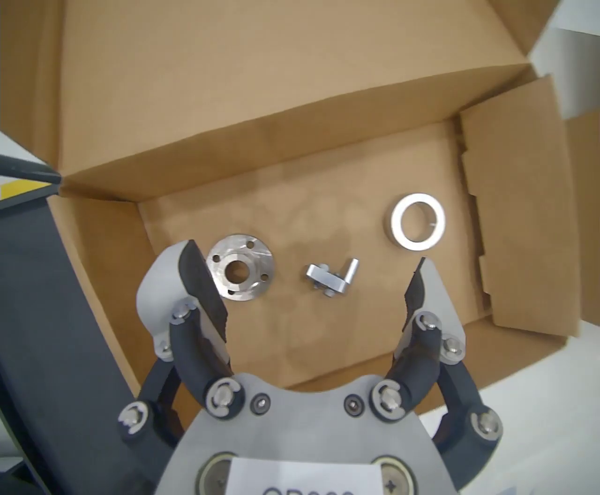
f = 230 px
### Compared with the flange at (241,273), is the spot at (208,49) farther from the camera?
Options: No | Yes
No

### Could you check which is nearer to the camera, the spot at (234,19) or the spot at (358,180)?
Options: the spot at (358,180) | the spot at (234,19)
the spot at (234,19)

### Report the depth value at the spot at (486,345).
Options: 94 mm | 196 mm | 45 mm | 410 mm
196 mm

